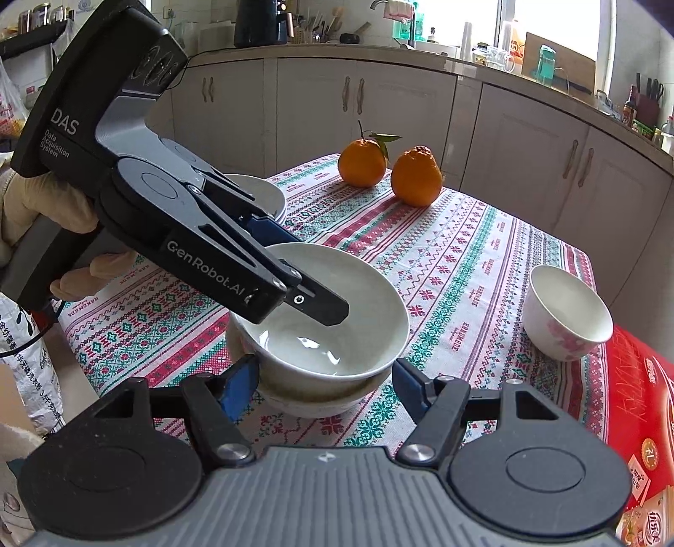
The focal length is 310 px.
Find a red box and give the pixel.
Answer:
(645, 400)

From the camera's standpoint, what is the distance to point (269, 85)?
3.717 feet

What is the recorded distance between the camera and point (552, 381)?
8.88 inches

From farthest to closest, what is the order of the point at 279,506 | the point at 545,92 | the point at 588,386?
the point at 545,92
the point at 588,386
the point at 279,506

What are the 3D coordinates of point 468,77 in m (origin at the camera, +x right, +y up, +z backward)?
(0.450, 0.673, -0.754)

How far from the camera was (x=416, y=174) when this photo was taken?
1.375ft

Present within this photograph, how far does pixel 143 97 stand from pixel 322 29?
1.659 meters

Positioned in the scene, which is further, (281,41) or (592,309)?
(281,41)

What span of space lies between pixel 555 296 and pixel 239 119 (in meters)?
1.502

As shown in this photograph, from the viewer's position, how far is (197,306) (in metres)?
0.271

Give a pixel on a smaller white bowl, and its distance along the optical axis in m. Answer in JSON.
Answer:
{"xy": [569, 316], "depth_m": 0.267}

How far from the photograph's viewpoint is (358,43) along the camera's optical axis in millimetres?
1226

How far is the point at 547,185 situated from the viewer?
80.4 centimetres

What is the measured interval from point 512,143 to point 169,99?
1.784m

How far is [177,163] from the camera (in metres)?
0.140

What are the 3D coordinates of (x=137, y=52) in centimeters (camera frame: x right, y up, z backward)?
(-7.0, 8.8, -7.4)

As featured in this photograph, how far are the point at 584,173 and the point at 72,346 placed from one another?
4.075 feet

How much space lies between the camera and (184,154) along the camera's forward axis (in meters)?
0.166

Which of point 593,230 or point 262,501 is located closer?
point 262,501
